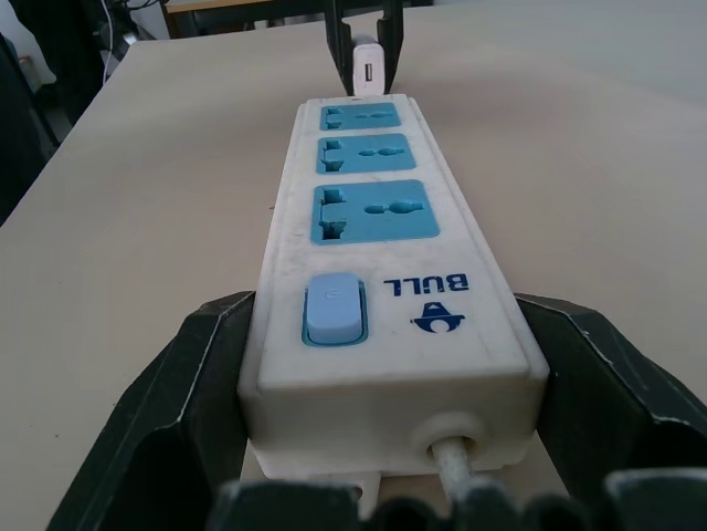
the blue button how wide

~0.4 in

